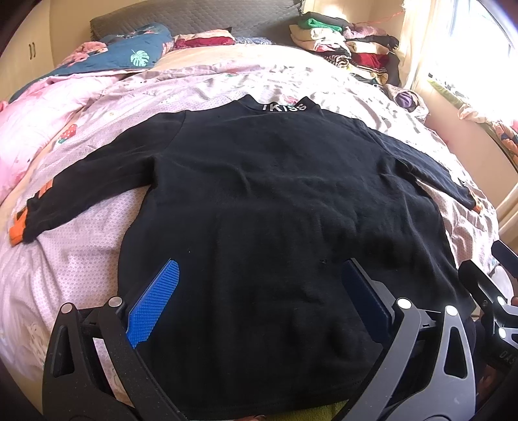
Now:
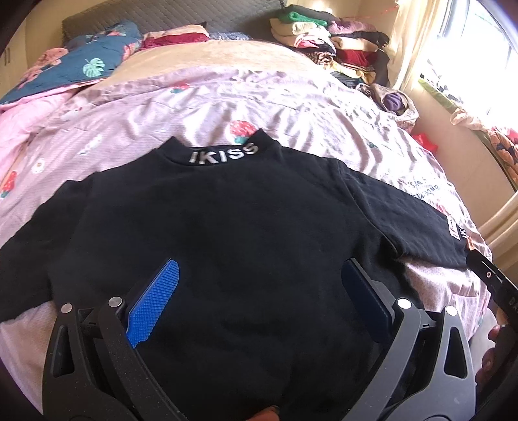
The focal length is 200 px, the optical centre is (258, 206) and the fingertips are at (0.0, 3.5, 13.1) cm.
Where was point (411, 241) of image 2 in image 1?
[418, 168]
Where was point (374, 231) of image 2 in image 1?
[390, 156]
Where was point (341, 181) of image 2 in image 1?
[363, 129]
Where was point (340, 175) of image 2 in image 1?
[362, 127]
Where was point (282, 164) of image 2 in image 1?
[323, 117]
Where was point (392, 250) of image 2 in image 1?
[404, 166]
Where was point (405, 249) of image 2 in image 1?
[415, 168]
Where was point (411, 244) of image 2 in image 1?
[419, 169]
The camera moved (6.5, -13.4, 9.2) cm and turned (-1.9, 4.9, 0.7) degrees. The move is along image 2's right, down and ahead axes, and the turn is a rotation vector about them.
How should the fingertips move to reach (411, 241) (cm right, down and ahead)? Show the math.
Same point in image 1: (418, 168)
Lens distortion: too large to triangulate
Depth ≈ 21.2 cm
Right of the camera ≈ 20.9 cm
Down from the camera ≈ 4.9 cm
From the fingertips = (right, down, depth) - fingertips = (20.9, 4.9, 21.2) - (0.0, 3.5, 13.1) = (20.9, 1.4, 8.1) cm
Between the fingers? no
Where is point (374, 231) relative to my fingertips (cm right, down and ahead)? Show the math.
Same point in image 1: (390, 156)
Lens distortion: too large to triangulate
Depth ≈ 21.9 cm
Right of the camera ≈ 14.6 cm
Down from the camera ≈ 3.1 cm
From the fingertips = (right, down, depth) - fingertips = (14.6, 3.1, 21.9) - (0.0, 3.5, 13.1) = (14.6, -0.4, 8.8) cm
Between the fingers? no
